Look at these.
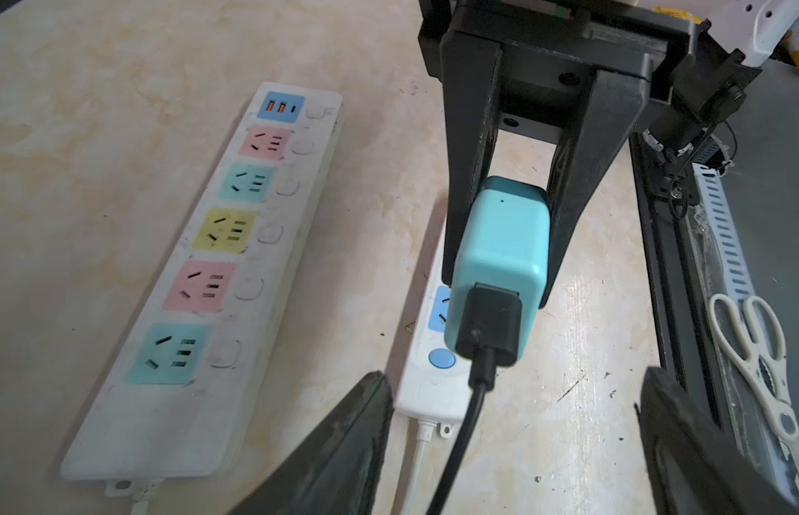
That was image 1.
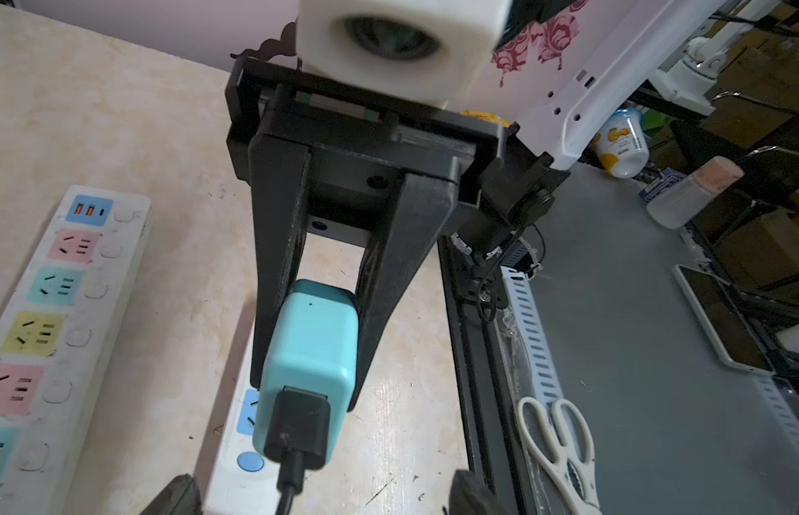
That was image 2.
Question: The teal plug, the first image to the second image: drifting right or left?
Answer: left

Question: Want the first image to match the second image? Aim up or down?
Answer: up

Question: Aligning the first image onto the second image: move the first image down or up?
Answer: down

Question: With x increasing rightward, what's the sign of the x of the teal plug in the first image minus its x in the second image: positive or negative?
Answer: positive

